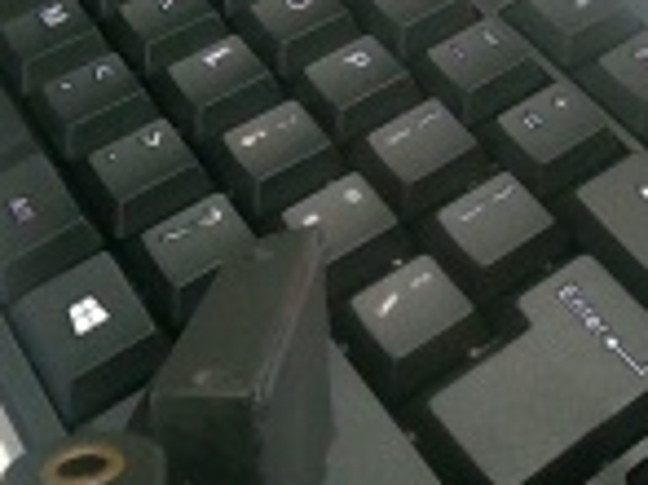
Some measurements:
**distance point (610, 6) and the Enter key at (579, 363)
Tell me briefly.**
~7.1 cm

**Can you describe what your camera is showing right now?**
A close, slightly blurry view of a dark keyboard with white markings, with a dark angular gripper finger reaching over its keys from the bottom.

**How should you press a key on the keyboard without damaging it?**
Press straight down on the middle of the key with light force, then lift off cleanly.

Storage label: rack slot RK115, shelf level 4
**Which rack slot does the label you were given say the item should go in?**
Rack slot RK115

